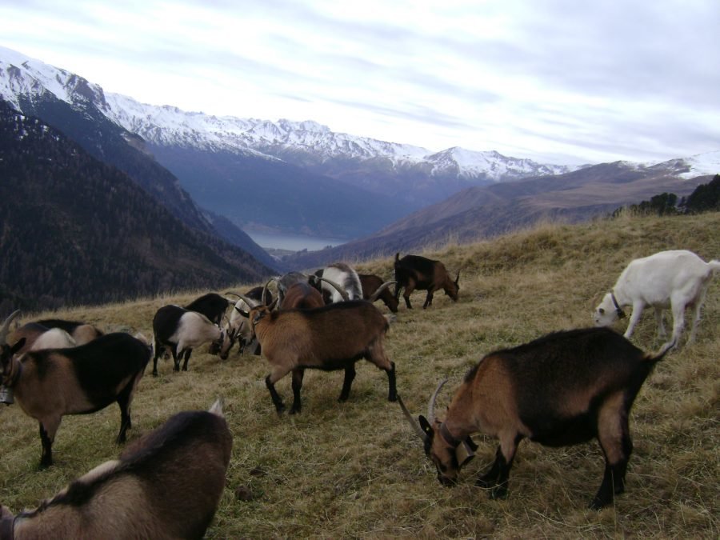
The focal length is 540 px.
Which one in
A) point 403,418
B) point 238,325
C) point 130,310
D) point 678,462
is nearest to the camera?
point 678,462

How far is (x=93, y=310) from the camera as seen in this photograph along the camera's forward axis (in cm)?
2041

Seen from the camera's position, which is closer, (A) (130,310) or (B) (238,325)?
(B) (238,325)

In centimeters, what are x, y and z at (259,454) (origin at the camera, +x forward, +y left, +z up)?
(559, 104, -192)

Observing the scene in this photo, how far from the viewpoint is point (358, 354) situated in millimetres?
6555

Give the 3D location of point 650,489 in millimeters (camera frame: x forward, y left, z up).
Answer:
(3967, -2138, -1612)

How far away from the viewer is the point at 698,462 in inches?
161

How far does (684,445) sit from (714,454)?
12.5 inches

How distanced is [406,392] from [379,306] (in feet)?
21.4

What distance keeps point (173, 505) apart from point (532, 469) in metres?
2.85

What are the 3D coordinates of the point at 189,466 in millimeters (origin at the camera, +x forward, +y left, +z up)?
(3910, 1238, -1427)

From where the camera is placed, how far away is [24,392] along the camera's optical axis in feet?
20.8

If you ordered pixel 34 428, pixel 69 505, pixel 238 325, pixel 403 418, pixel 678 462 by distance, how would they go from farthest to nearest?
pixel 238 325
pixel 34 428
pixel 403 418
pixel 678 462
pixel 69 505

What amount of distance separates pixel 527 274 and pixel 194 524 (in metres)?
11.0

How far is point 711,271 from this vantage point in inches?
264

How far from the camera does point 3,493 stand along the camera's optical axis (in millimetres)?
5789

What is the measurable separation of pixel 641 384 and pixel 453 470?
5.32 ft

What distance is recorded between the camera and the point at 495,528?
3.82m

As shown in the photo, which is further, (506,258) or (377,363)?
(506,258)

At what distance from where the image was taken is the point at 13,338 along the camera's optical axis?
431 inches

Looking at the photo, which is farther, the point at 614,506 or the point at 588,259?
the point at 588,259

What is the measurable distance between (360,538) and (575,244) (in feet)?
38.2

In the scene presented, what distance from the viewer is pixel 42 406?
6371 millimetres
